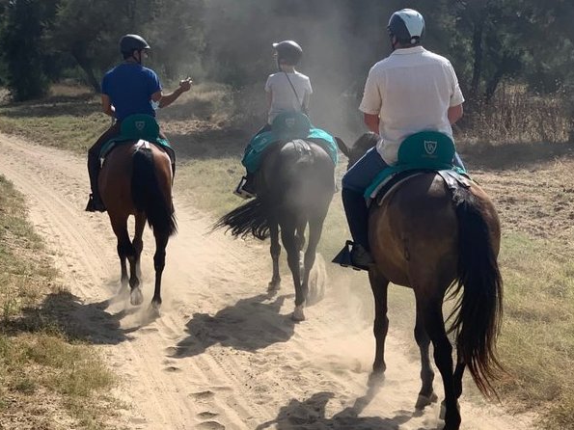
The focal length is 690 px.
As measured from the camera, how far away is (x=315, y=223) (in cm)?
770

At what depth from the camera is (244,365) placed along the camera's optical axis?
6.04m

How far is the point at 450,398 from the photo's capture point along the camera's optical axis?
4.51 metres

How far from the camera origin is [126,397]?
523 cm

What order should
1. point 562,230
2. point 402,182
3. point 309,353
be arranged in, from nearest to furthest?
point 402,182
point 309,353
point 562,230

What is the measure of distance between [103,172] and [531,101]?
53.0ft

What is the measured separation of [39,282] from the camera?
7.94 metres

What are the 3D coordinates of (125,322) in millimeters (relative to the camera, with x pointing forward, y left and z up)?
(7187, 1678, -1121)

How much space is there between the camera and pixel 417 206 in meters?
4.46

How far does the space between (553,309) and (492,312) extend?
102 inches

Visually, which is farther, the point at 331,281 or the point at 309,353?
the point at 331,281

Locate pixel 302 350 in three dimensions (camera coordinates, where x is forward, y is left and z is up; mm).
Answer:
(6469, -145, -1270)

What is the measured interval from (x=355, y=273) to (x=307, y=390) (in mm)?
3255

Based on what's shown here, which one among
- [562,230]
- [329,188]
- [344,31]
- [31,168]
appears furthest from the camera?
[344,31]

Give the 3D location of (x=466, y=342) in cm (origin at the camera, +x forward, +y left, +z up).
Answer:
(437, -114, -81)

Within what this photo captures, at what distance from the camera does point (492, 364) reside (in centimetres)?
522

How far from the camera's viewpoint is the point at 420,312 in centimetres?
472

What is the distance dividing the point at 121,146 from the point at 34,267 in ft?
6.85

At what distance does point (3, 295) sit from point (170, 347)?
6.49 ft

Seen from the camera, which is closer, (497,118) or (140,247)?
(140,247)

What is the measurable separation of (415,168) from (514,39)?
74.1 feet

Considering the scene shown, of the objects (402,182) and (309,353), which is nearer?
(402,182)

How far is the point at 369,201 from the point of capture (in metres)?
5.15
